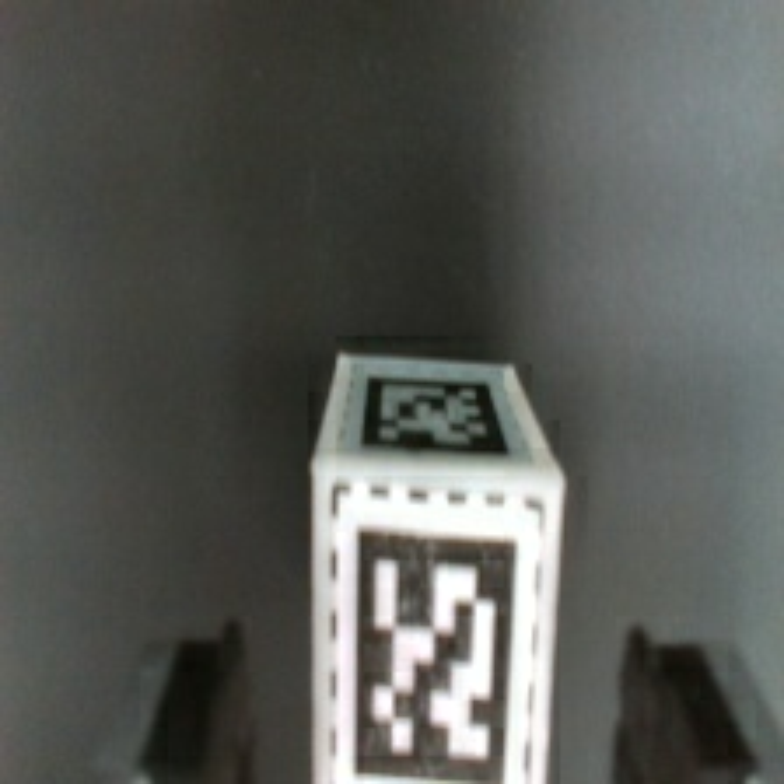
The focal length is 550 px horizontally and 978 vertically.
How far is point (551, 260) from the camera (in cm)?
9.4
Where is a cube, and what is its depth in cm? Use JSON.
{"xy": [439, 488], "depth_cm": 6.7}
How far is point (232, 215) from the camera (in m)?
0.093
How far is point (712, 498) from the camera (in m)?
0.101
